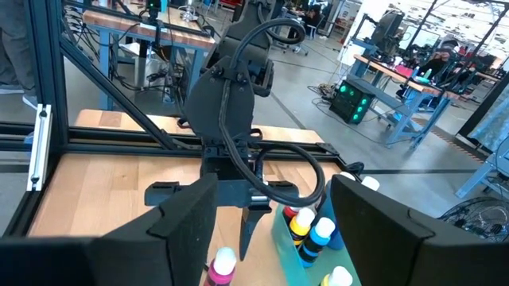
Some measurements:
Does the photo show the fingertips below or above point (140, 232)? above
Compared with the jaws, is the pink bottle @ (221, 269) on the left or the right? left
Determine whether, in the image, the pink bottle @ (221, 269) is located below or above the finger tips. below
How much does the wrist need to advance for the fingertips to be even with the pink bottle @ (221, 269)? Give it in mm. approx. 147 millimeters
